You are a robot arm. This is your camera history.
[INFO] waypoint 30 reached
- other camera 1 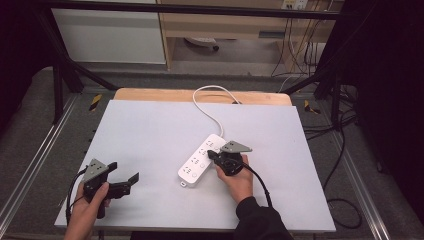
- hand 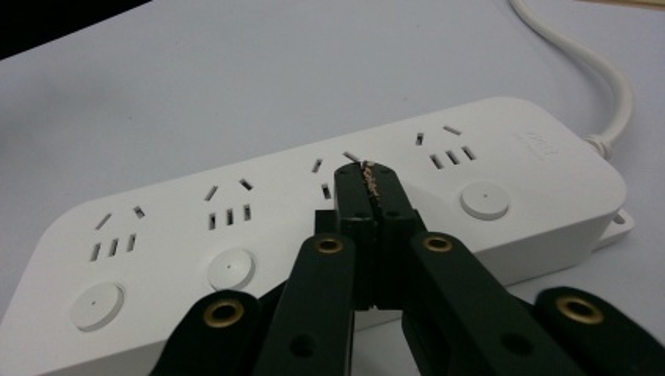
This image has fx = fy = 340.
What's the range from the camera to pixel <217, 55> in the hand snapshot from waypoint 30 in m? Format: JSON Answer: {"value_m": 0.308}
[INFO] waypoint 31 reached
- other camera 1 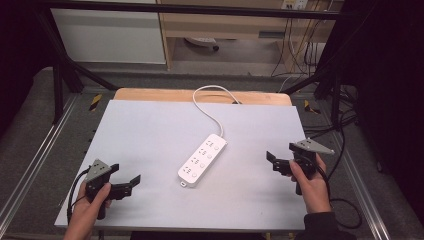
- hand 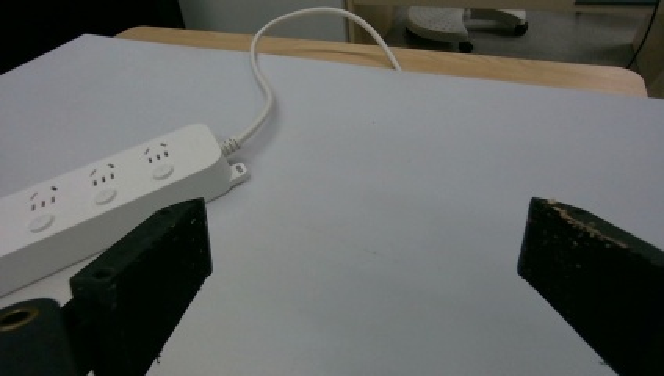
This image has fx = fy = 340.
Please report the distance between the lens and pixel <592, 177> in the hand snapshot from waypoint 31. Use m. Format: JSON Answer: {"value_m": 0.244}
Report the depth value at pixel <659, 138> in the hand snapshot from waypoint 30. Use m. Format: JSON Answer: {"value_m": 0.159}
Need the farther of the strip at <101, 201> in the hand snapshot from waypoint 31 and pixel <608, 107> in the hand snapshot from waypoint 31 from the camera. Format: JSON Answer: {"value": "pixel <608, 107> in the hand snapshot from waypoint 31"}
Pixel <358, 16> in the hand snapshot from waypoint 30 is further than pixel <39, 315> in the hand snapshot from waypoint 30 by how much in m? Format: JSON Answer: {"value_m": 0.228}
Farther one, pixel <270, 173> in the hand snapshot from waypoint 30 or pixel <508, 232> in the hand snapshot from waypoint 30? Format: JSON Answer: {"value": "pixel <270, 173> in the hand snapshot from waypoint 30"}
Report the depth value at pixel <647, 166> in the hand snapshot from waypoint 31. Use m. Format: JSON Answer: {"value_m": 0.245}
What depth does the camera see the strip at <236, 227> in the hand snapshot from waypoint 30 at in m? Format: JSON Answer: {"value_m": 0.116}
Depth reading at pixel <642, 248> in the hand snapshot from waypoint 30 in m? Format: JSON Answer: {"value_m": 0.123}
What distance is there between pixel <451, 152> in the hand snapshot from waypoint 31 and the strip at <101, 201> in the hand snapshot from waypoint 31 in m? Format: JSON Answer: {"value_m": 0.267}
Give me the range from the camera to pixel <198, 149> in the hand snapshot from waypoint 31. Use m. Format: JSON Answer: {"value_m": 0.270}
